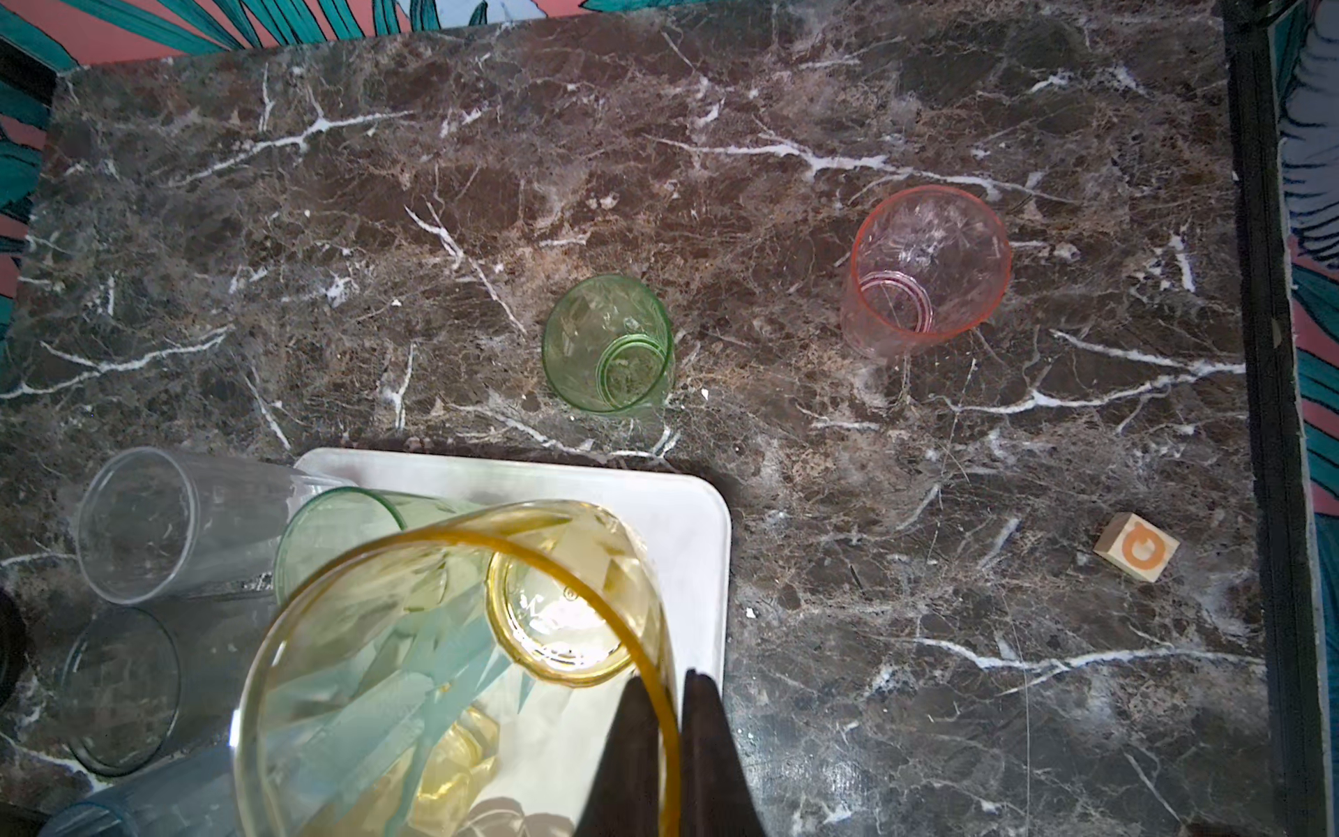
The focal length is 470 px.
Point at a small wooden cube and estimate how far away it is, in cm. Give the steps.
Position in the image: (1137, 545)
Endpoints: (1122, 568), (1150, 523)
Size in the image = √((1150 - 1122)² + (568 - 523)²) = 53 px
Actual size ≈ 3.2 cm
Distance from the camera = focal length · actual size / size in the image = 470 · 3.2 / 53 = 28.4 cm
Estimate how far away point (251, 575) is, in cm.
31.2
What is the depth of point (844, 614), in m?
0.33
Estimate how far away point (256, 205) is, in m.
0.46
